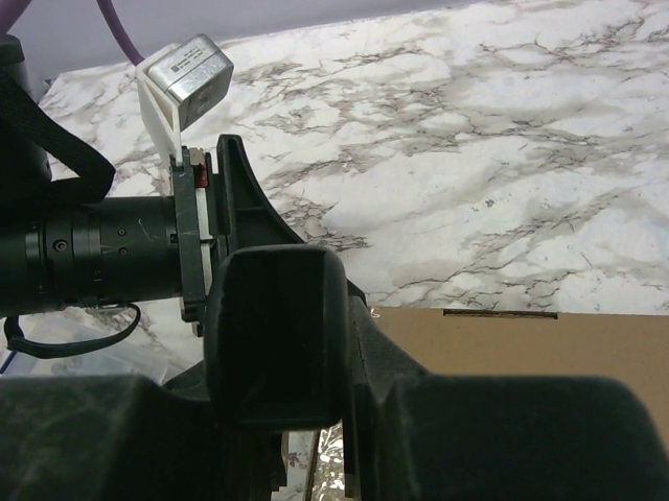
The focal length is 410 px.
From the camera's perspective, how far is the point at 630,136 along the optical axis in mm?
330

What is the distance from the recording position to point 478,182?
1.135 feet

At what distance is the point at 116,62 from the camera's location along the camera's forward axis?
2.095 ft

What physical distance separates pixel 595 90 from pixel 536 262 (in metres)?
0.186

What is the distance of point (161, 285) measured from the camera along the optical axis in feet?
0.669

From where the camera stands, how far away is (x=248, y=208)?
0.711 ft

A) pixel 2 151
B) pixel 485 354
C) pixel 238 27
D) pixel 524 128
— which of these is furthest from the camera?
pixel 238 27

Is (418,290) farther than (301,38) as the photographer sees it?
No

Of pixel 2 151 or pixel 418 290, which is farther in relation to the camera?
pixel 418 290

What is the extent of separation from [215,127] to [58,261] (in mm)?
331

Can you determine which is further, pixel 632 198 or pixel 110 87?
pixel 110 87

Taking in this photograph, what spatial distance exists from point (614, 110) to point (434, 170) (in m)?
0.160

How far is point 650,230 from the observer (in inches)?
11.36

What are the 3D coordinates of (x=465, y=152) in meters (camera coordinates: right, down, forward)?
(0.114, -0.090, 0.365)

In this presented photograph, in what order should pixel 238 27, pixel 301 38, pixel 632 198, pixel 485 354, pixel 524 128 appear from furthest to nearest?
1. pixel 238 27
2. pixel 301 38
3. pixel 524 128
4. pixel 632 198
5. pixel 485 354

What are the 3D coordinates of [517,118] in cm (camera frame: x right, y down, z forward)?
(16.4, -12.3, 36.9)

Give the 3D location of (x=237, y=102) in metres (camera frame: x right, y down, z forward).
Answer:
(-0.120, -0.182, 0.492)

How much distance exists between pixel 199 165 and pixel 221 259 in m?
0.050

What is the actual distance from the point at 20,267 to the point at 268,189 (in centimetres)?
24.8

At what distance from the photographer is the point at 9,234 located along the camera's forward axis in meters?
0.177

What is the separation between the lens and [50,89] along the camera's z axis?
2.098ft

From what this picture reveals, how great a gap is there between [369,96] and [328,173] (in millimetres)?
108

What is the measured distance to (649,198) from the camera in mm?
300
